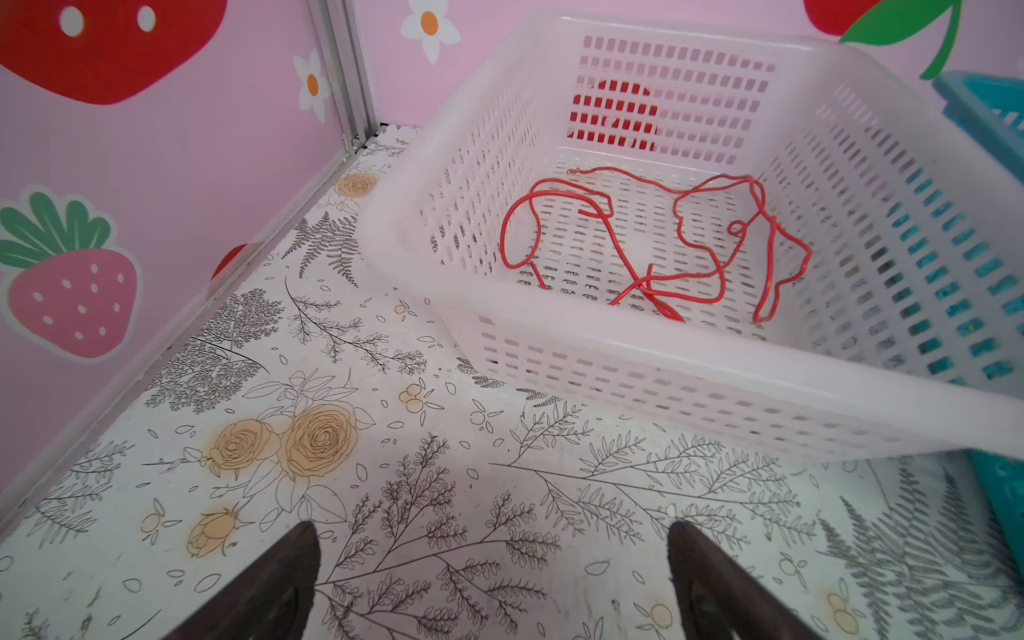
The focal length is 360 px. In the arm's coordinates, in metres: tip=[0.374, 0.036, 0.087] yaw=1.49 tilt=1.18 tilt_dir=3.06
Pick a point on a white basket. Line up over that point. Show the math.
White basket: at (901, 203)
Spot straight below the gripper: (493, 592)
Gap right in the image ≈ 0.219 m
Gap up in the image ≈ 0.151 m
Image right, in the arm's axes = (cos(yaw), sin(yaw)) = (cos(1.49), sin(1.49)) = (0.081, 0.997)
Image up, in the arm's axes = (-sin(yaw), cos(yaw)) = (-0.997, 0.081)
Move = gap right × image right + gap up × image up = 0.219 × (0.081, 0.997) + 0.151 × (-0.997, 0.081) = (-0.133, 0.231) m
New position = tip + move = (0.374, 0.036) + (-0.133, 0.231) = (0.241, 0.267) m
Length of the move = √((-0.133)² + 0.231²) = 0.267 m
Lined up before moving (within 0.02 m)? 0.267 ≥ 0.02, so no
